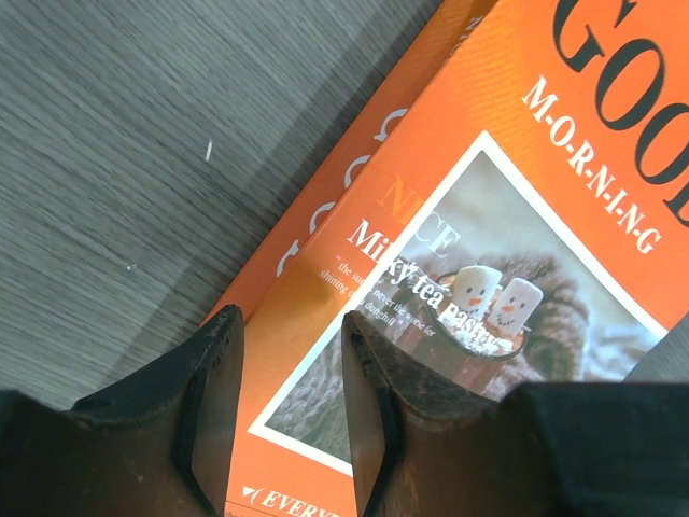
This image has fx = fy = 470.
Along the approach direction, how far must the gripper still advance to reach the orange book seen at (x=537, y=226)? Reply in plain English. Looks like 5 cm.
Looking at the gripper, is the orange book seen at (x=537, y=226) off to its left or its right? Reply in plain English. I'd say right.
